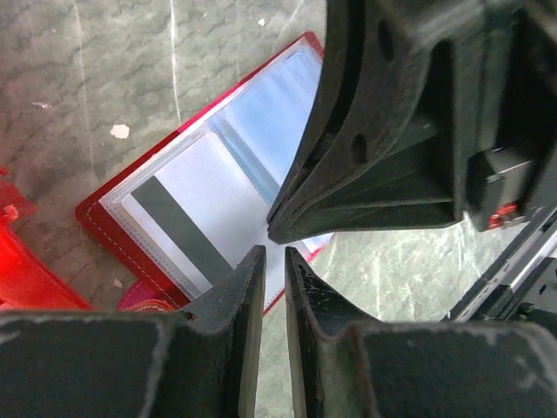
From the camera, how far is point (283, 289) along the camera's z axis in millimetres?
190

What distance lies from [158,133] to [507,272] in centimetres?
34.9

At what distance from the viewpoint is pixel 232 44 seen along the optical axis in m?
0.177

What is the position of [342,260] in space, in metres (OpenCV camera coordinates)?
(0.042, 0.032, 0.220)

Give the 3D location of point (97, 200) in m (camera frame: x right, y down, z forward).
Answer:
(-0.077, -0.004, 0.145)

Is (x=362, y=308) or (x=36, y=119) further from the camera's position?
(x=362, y=308)

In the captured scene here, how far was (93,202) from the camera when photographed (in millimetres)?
144

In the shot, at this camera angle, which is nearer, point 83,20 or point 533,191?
point 533,191

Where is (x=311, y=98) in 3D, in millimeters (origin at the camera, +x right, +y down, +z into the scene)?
(20, -66, 201)

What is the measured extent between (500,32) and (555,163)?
4.5 centimetres

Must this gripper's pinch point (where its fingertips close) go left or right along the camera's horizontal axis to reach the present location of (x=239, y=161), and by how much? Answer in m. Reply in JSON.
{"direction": "left", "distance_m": 0.021}

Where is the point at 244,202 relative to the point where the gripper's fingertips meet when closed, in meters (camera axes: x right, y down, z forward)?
(-0.018, -0.023, 0.025)

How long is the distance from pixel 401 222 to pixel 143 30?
0.471 feet

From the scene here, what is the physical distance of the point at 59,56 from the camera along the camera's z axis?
139 millimetres

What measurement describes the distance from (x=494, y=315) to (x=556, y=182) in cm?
28.0

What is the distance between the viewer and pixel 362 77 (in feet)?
0.268

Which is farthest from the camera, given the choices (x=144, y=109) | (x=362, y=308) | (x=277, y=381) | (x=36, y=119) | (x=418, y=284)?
(x=418, y=284)

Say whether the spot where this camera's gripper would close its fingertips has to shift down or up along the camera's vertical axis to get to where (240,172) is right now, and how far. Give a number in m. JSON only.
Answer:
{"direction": "up", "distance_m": 0.038}

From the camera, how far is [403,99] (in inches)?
2.68

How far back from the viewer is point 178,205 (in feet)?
0.522

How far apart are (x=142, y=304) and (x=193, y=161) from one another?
2.77 inches

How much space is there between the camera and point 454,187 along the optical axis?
0.351 feet

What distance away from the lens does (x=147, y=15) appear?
0.510 ft

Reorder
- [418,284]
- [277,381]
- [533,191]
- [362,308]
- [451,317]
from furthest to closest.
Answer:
[451,317] > [418,284] > [362,308] > [277,381] > [533,191]

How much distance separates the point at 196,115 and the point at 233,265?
3.03 inches

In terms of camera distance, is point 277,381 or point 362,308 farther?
point 362,308

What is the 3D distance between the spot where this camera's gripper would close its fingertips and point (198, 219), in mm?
44
